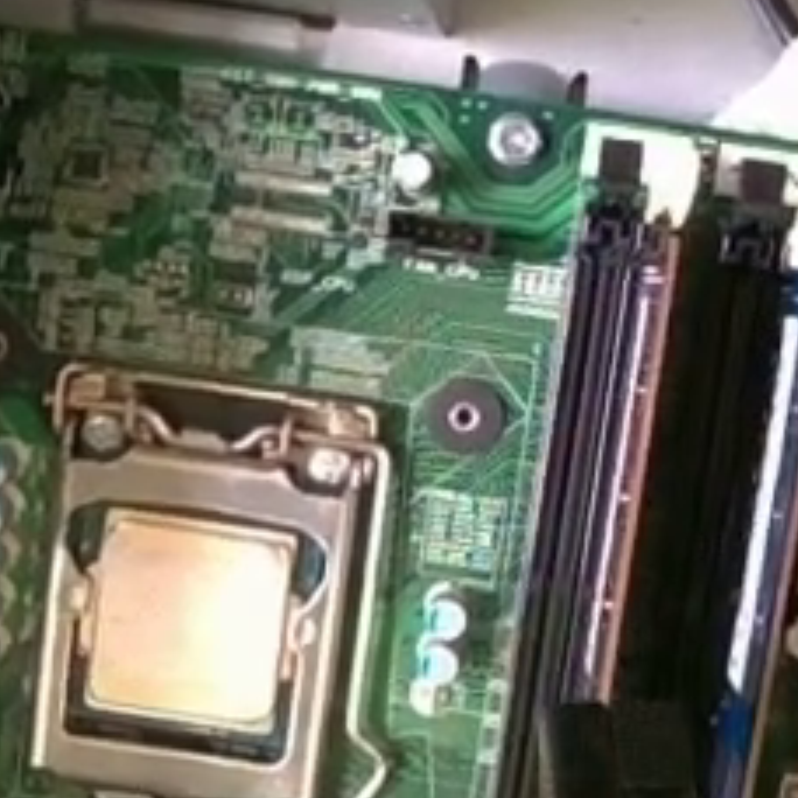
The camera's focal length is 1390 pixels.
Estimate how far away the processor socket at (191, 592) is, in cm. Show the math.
Physical size ≈ 5.0 cm
Edge pixels: (52, 574), (368, 616)
Apparent size = sqrt((368 - 52)^2 + (616 - 574)^2) = 319 px
Distance from the camera = focal length * physical size / apparent size = 1390 * 5.0 / 319 = 21.8 cm
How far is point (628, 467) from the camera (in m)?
0.20
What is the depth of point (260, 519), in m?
0.21
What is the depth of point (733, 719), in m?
0.20
